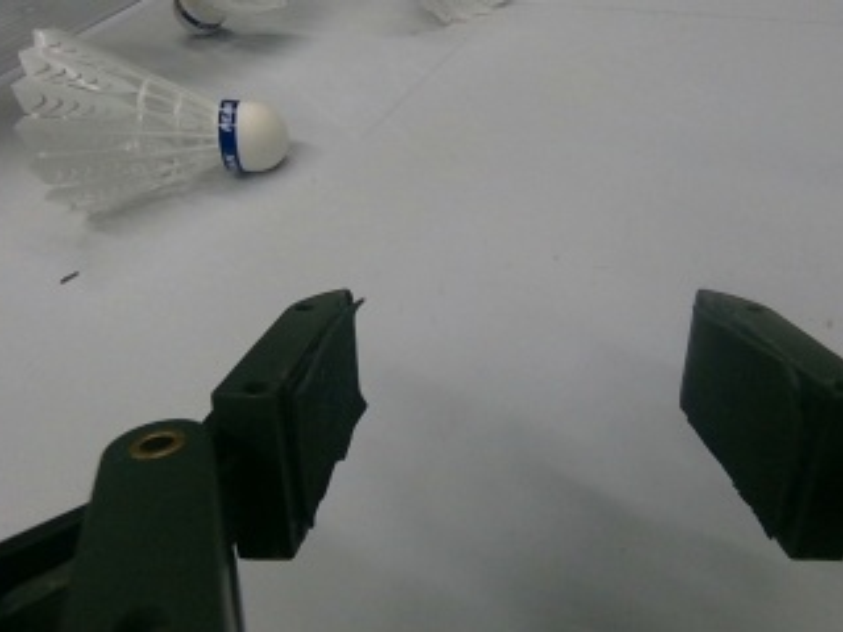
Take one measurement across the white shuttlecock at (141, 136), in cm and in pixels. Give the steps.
Physical span: about 4.7 cm
Edges: (117, 204), (162, 80)
Span in pixels = sqrt((162 - 117)^2 + (204 - 80)^2) = 132 px
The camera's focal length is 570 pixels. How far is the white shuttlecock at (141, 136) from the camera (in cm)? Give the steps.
Depth = focal length * physical span / span in pixels = 570 * 4.7 / 132 = 20.3 cm
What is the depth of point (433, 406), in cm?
14.3
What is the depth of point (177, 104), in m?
0.202
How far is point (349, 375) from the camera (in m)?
0.096
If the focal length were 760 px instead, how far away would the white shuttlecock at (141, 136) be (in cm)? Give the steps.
Depth = focal length * physical span / span in pixels = 760 * 4.7 / 132 = 27.1 cm
